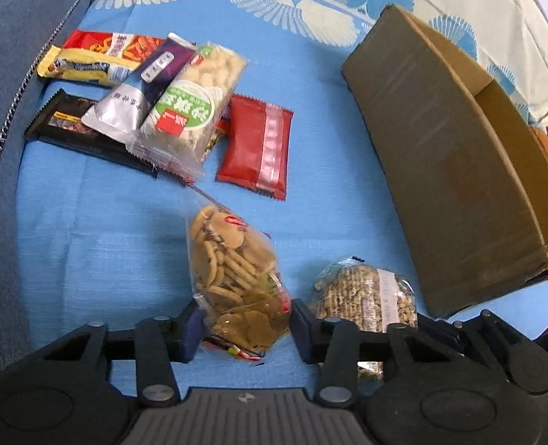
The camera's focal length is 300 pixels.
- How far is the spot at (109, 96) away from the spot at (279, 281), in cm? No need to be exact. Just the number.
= 17
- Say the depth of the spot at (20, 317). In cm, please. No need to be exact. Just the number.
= 12
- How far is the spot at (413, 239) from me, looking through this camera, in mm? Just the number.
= 276
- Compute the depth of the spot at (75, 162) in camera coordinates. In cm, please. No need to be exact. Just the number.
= 18
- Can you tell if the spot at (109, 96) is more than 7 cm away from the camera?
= yes
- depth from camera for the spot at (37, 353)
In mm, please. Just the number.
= 59
